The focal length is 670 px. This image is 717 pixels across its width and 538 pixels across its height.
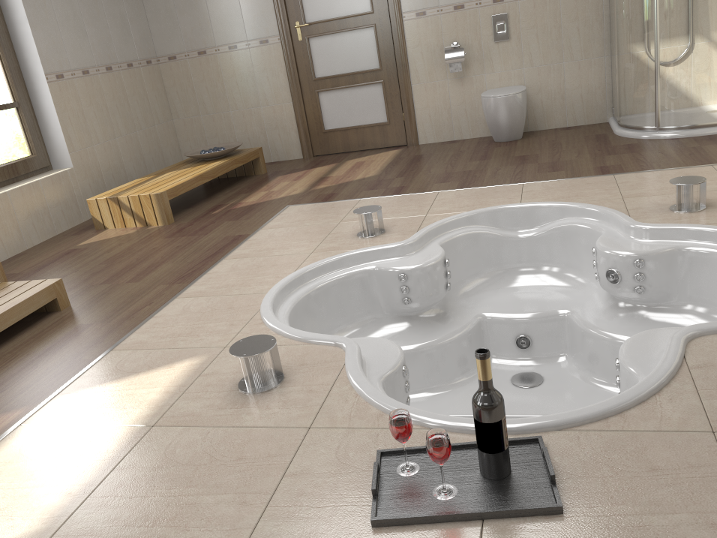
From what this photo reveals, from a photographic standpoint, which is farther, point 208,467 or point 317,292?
point 317,292

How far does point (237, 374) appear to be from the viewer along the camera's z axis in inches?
86.8

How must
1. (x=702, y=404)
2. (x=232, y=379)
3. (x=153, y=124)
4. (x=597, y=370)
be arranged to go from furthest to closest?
(x=153, y=124), (x=597, y=370), (x=232, y=379), (x=702, y=404)

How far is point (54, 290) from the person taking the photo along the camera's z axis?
121 inches

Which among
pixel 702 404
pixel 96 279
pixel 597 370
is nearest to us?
pixel 702 404

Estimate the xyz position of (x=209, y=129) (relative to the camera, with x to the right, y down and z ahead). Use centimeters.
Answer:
(-138, -129, 616)

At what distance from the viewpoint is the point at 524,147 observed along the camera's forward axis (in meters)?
4.89

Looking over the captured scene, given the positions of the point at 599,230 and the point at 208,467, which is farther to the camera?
the point at 599,230

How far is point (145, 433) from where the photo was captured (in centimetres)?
194

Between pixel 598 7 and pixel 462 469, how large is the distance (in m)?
4.50

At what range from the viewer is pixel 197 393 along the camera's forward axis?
2122mm

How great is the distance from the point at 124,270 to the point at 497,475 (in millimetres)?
2655

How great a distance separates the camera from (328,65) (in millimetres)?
5700

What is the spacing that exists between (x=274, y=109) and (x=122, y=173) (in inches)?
56.3

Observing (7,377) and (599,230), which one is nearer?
(7,377)

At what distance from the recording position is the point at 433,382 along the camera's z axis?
10.2 ft

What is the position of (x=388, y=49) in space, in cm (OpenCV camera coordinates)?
(24, -181, 551)

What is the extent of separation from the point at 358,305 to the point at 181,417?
132 cm

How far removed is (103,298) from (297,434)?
5.79ft

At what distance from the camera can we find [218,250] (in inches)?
143

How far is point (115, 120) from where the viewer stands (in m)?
5.40

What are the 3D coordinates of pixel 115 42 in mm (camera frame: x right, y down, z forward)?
(-1995, -1862, 5466)

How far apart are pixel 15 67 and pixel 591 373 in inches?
167
